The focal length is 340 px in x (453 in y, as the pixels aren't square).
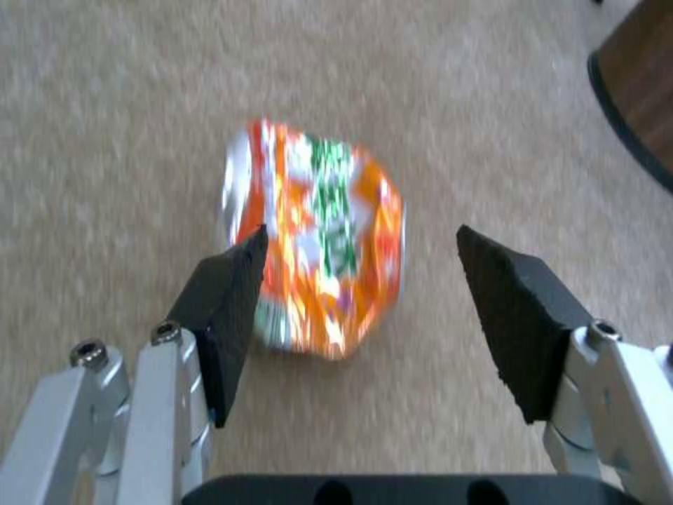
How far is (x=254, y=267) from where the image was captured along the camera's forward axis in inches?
4.70

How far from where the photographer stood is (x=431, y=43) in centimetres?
37.4

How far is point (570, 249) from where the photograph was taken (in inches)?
12.69

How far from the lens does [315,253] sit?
0.641ft

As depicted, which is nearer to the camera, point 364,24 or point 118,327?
point 118,327

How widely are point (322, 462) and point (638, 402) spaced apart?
5.77 inches

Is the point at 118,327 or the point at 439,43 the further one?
the point at 439,43

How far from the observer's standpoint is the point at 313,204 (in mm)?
205

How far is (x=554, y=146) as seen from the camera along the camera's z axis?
0.385 m

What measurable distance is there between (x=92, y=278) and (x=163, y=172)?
6.1 centimetres

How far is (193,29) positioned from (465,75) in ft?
0.906

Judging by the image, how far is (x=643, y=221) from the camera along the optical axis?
39.2cm

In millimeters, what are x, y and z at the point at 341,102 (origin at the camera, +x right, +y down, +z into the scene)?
(4, -93, 287)

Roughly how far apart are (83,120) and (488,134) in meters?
0.340

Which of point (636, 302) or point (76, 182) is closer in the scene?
point (76, 182)

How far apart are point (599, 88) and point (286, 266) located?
50.7 centimetres

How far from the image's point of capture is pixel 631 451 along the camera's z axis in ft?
0.204

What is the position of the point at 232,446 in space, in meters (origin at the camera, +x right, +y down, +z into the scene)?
(-0.052, 0.073, 0.167)

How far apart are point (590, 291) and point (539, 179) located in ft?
0.310

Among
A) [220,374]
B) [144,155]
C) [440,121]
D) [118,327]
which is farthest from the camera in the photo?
[440,121]

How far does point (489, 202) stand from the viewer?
12.08 inches

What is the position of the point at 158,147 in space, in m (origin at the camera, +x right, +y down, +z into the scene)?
(-0.112, -0.048, 0.213)

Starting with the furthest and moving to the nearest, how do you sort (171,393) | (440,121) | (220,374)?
(440,121)
(220,374)
(171,393)
